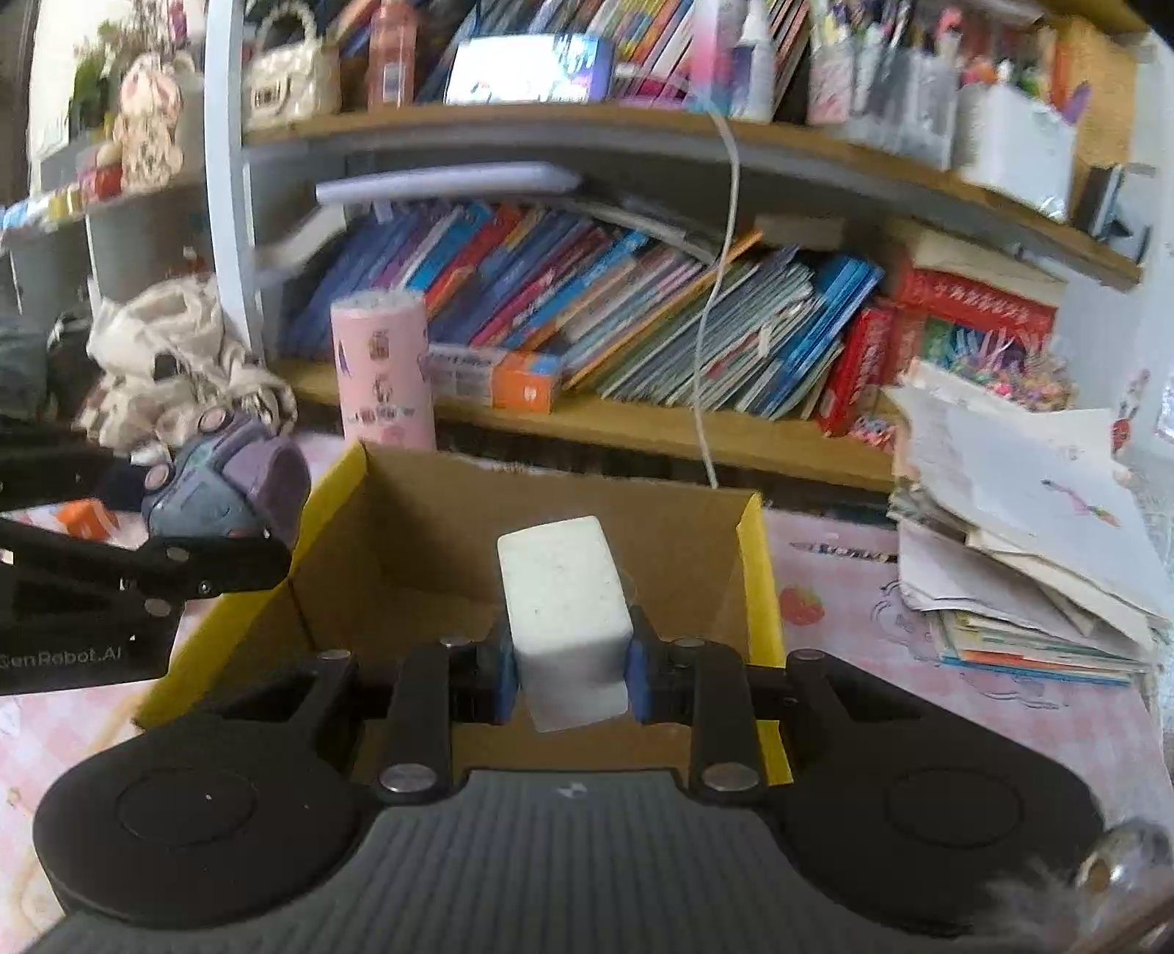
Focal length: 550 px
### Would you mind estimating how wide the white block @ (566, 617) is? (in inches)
~1.0 inches

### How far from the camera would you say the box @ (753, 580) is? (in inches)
~9.9 inches

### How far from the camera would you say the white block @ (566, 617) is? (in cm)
~11.6 centimeters

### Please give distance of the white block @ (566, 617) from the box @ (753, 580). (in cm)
~16.4 centimeters

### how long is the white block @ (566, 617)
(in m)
~0.051 meters

